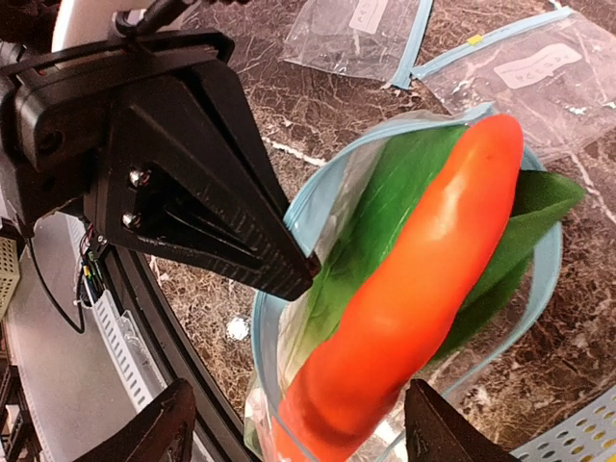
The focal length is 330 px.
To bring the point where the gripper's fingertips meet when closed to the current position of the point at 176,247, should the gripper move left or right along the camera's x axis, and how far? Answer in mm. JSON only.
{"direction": "left", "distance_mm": 43}

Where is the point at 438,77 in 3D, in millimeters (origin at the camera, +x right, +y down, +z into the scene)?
(121, -134, 247)

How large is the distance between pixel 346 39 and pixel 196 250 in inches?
11.30

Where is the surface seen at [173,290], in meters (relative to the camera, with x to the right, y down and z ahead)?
(-0.130, 0.061, 0.323)

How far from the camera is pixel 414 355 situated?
0.09 metres

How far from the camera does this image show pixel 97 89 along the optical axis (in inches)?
2.62

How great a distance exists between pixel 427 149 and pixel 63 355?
560 millimetres

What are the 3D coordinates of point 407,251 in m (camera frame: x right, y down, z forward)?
(0.030, 0.006, 0.088)

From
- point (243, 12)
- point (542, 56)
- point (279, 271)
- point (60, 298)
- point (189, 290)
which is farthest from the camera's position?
point (60, 298)

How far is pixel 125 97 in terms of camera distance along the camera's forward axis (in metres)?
0.07

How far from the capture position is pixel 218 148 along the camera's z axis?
0.09 metres

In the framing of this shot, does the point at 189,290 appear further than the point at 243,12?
No

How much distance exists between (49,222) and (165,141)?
0.63 metres

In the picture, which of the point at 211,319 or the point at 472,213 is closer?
the point at 472,213

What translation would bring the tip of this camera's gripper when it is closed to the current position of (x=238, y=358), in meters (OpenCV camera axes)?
(-0.054, 0.060, 0.179)

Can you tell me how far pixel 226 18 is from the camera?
1.357ft

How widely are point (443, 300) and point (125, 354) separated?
0.37 m

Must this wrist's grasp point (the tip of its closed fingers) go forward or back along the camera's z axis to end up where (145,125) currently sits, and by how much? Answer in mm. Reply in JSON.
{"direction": "back", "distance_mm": 19}

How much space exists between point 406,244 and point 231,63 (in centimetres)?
37.6

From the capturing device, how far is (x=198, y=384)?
0.929 ft

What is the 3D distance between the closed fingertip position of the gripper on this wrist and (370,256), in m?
0.05

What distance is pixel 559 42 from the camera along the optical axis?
0.20 meters

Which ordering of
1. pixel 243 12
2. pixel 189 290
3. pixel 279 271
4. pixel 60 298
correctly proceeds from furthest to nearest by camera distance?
pixel 60 298 → pixel 243 12 → pixel 189 290 → pixel 279 271

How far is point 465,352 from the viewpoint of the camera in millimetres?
198

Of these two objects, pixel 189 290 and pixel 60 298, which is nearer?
pixel 189 290

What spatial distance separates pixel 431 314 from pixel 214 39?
0.432 feet

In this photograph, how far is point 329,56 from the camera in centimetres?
30.0
